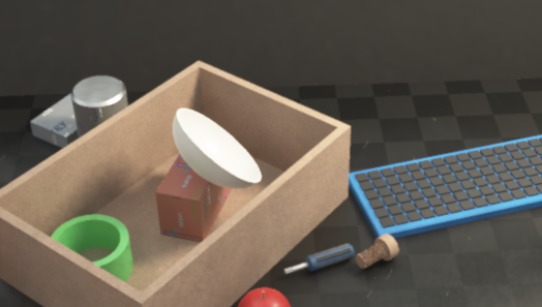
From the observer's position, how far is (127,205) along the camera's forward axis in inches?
49.76

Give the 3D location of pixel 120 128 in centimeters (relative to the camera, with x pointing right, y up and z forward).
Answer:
(-19.6, 3.2, 122.8)

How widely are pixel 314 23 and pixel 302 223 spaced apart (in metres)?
0.565

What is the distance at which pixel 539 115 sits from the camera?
4.629ft

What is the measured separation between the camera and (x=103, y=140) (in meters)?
1.210

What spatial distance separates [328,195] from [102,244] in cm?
29.5

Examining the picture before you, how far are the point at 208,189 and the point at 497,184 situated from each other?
0.393 m

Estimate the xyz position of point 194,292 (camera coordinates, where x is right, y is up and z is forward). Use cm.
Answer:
(-8.4, -15.3, 104.2)

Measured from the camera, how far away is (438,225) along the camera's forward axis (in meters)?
1.212

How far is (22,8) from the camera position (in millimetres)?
1619

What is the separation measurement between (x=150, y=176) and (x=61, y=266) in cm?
29.3

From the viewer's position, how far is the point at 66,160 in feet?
3.835

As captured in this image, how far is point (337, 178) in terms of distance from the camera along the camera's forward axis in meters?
1.225

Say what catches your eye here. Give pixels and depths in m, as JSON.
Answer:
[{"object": "box", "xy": [188, 203], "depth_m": 1.166}, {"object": "bowl", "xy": [216, 149], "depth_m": 1.222}, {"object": "bolt", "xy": [378, 251], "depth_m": 1.155}]

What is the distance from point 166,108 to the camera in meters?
1.288
